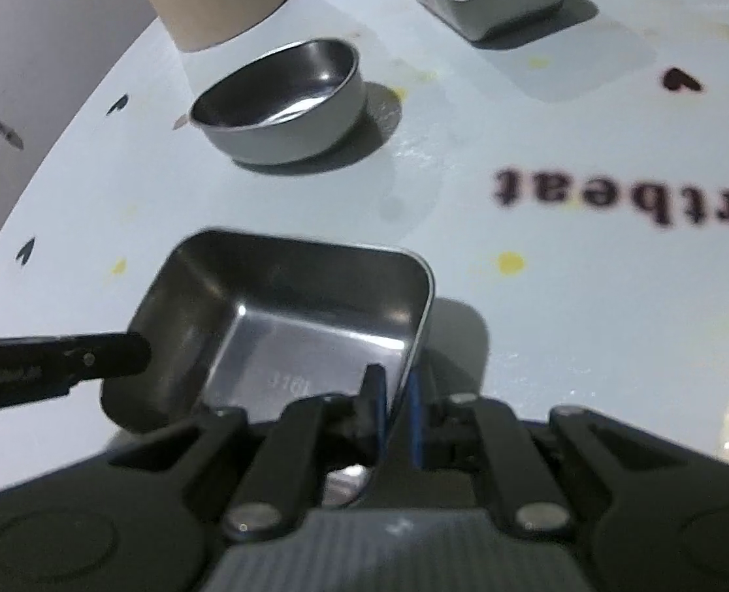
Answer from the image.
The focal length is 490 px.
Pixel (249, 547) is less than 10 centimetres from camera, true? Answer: Yes
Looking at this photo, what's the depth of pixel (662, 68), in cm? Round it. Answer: Roughly 25 centimetres
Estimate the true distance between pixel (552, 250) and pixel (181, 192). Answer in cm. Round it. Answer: Roughly 26 centimetres
